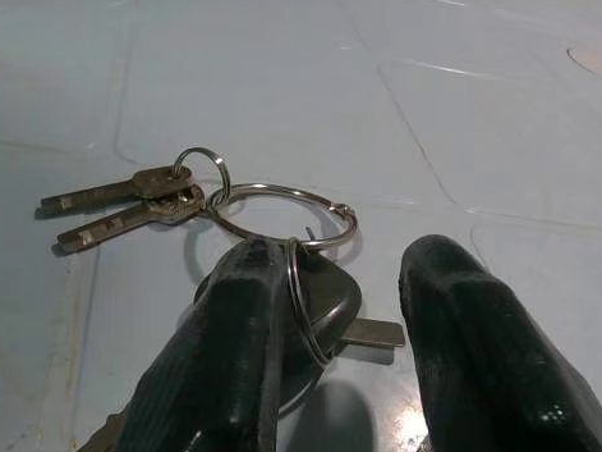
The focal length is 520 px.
Prompt: Depth of the keys near (216,202) from the viewer?
Response: 14.5 cm from the camera.

Prompt: The surface at (84,227) is how far from the camera?
Response: I'd estimate 12.9 cm.

Prompt: Can you tell me whether the surface at (593,108) or the surface at (483,355) is closer to the camera?
Response: The surface at (483,355), by the look of it.

Prompt: What's the range from the camera to the surface at (231,330)?
Response: The surface at (231,330) sits about 7.3 cm away.

Prompt: Estimate the extra distance from the camera to the surface at (338,5) compared with the surface at (381,133).
Response: Depth difference is 8.5 cm.

Prompt: What is the depth value of the surface at (38,378)?
Response: Somewhere near 10.2 cm.

Prompt: Using depth, how far is the keys near (216,202) from the surface at (593,108)?
Response: Roughly 19.3 cm.

Prompt: Report the point-to-point distance between the surface at (231,330) and the surface at (483,355).
Response: Somewhere around 3.4 cm.

